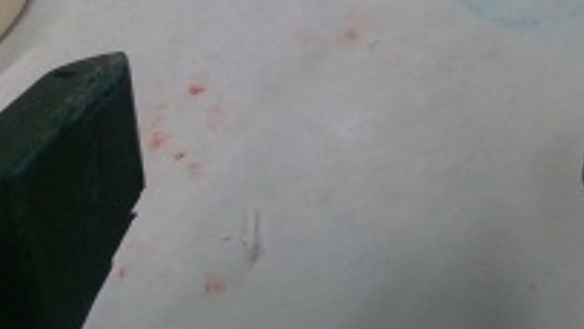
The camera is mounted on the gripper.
further back: pixel <293, 318> or pixel <104, 181>:
Pixel <293, 318>
pixel <382, 175> z-depth:
6 inches
range pixel <551, 35> to pixel <493, 95>:
1 inch
pixel <551, 35> depth from viewpoint:
6 inches
